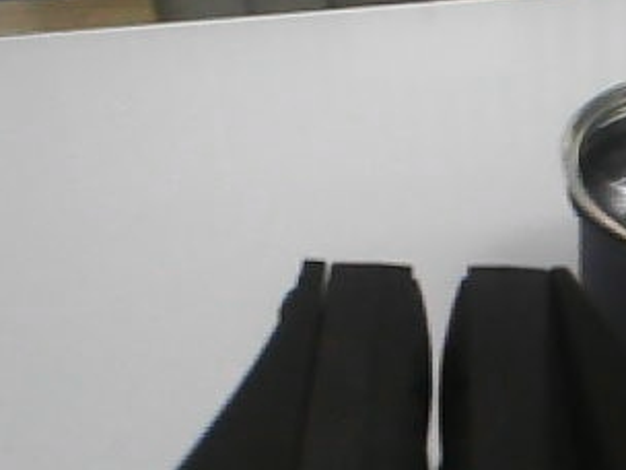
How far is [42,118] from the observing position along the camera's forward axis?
735 millimetres

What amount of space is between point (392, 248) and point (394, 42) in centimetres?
32.1

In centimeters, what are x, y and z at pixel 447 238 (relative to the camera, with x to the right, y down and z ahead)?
(7.2, 0.2, 54.3)

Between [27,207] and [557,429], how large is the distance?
0.562 m

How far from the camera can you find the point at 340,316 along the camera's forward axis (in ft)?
0.345

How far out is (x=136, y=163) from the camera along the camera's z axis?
66.0 centimetres

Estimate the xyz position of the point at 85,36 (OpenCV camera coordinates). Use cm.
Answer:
(-19.3, -17.1, 88.4)

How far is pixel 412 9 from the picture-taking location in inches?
34.90

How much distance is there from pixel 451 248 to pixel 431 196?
5.9 cm

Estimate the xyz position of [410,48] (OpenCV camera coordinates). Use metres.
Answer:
(0.077, -0.149, 0.799)

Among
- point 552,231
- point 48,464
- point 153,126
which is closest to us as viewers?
point 48,464

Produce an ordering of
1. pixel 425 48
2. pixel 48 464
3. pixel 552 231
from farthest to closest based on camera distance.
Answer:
pixel 425 48, pixel 552 231, pixel 48 464

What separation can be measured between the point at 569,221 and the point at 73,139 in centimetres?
34.1

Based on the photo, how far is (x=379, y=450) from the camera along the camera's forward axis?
3.43 inches

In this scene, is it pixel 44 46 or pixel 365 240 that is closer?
pixel 365 240

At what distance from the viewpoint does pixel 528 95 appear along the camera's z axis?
69.9 centimetres

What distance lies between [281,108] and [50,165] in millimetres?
156

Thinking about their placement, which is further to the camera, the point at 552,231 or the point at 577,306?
the point at 552,231

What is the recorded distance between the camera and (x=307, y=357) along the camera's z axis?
0.099 metres

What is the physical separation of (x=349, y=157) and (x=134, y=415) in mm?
244

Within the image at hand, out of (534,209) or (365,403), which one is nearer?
(365,403)

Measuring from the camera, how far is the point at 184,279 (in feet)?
1.761

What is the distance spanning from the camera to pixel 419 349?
10.1 centimetres
